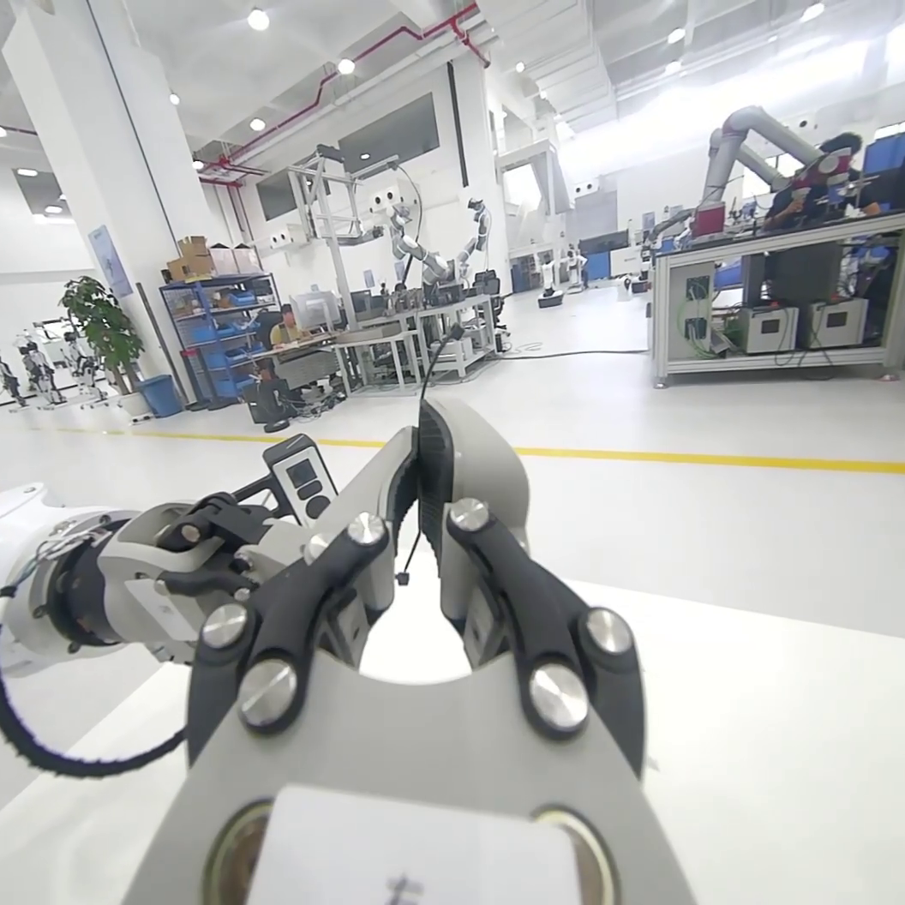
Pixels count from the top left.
With x growing to the right, is centre_x minus the potted plant's x greater than zero? Answer: Yes.
With y measured upward from the image's bottom edge, which of the potted plant or the white column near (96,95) comes first when sorting by y ascending? Answer: The potted plant.
Would a person facing the camera need to reach to their left to get the potted plant? Answer: No.
If someone looks at a mirrored copy of this photo, which side, left or right, should they search for the white column? Answer: Right.
If y increases upward from the bottom of the image, is the y of the potted plant minus the y of the white column positive or negative? Answer: Negative.
If arms enter from the left and right edges of the photo and the nearer arm always does the grasp, should the right arm take the white column? Answer: No.
